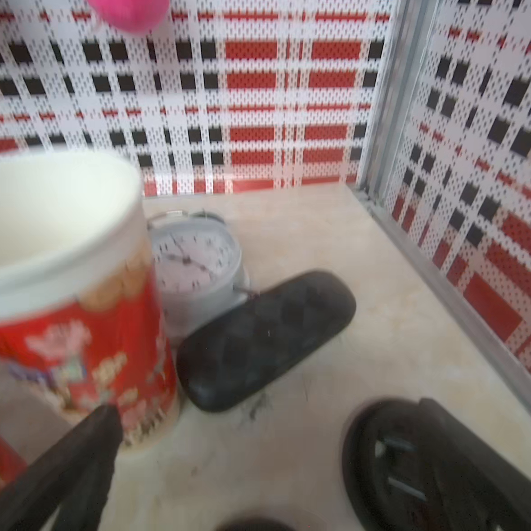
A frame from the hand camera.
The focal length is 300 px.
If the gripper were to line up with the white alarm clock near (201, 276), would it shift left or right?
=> Left.
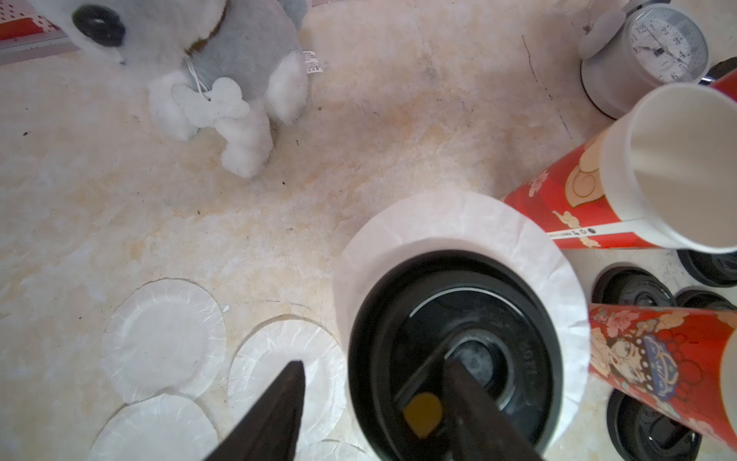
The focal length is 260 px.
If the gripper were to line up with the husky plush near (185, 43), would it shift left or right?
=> Left.
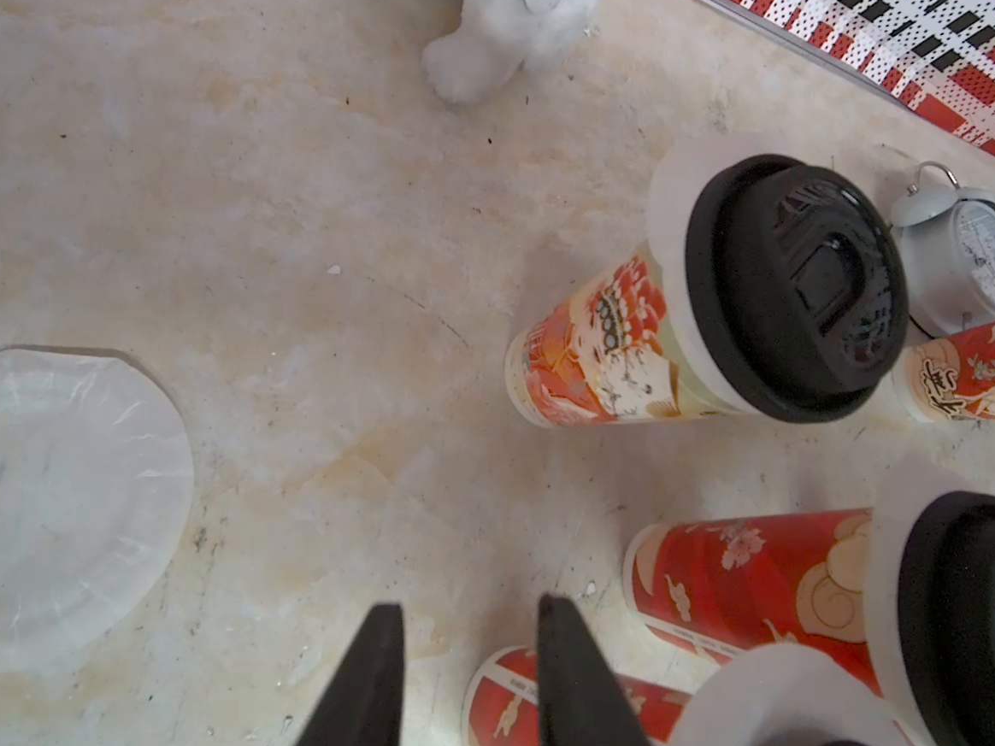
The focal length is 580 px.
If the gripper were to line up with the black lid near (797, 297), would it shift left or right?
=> Right.
